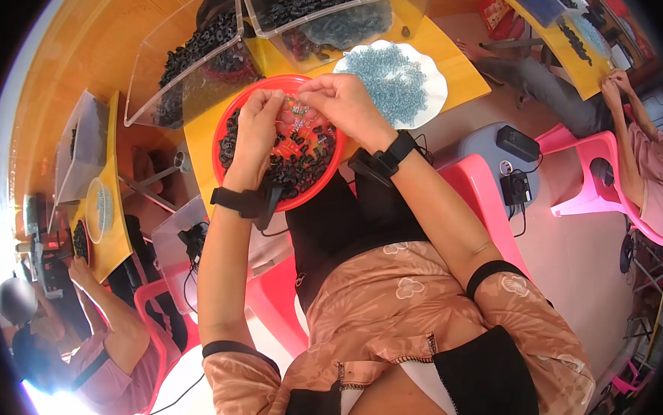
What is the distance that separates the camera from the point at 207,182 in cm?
41.8

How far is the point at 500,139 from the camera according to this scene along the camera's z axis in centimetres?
47.9

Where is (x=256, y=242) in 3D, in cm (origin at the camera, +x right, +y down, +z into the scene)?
(-32.8, 15.2, 96.6)

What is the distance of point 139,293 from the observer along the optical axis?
481 millimetres

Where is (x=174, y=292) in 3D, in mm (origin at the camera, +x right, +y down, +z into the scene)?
(-539, 287, 621)

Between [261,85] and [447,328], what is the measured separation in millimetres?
467

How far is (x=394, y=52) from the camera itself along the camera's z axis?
0.334 meters

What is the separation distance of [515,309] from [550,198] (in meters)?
1.022

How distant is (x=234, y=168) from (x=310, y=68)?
0.258 m

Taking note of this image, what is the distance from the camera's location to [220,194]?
257mm

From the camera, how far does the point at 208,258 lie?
0.823 ft

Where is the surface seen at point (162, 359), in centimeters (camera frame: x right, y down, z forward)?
(-48.4, 42.4, 41.5)

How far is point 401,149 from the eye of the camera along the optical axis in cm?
24.7

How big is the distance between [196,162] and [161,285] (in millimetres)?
486

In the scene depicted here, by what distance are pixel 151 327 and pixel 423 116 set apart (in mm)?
847

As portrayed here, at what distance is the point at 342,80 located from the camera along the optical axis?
0.257 m

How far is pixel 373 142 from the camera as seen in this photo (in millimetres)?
256

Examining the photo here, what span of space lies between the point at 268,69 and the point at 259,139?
0.260m
